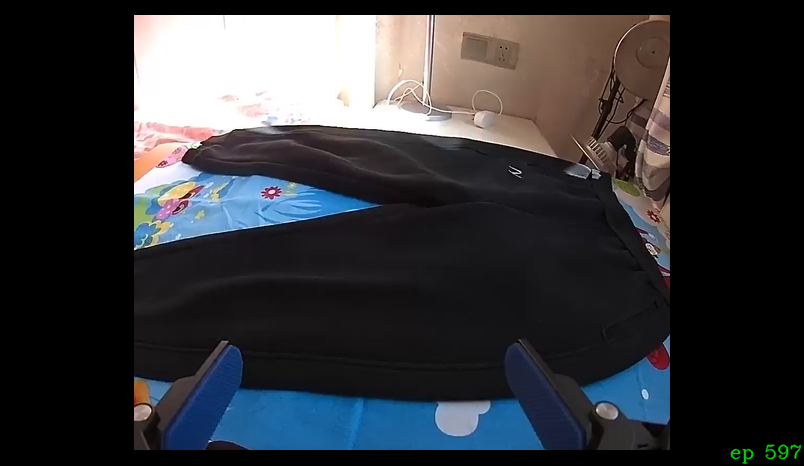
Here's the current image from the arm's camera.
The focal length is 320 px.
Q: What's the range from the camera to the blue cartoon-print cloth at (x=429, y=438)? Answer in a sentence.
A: It's 21.8 cm away.
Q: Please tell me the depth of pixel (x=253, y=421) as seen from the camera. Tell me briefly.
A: Roughly 21.0 cm.
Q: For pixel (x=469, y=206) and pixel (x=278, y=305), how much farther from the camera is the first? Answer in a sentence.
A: The gap is 11.4 cm.
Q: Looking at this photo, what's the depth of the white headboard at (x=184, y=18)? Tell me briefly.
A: Approximately 78.3 cm.
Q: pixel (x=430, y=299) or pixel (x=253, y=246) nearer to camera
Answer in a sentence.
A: Pixel (x=430, y=299) is closer to the camera.
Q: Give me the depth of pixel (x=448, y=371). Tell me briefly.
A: 25.8 cm.
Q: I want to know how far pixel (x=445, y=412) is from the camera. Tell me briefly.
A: Roughly 23.7 cm.
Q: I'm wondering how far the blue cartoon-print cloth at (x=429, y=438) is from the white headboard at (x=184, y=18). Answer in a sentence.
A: My estimate is 138.8 cm.
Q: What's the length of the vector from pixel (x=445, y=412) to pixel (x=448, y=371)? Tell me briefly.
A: Close to 3.7 cm.
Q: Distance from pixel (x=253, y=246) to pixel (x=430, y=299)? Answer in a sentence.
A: My estimate is 22.1 cm.
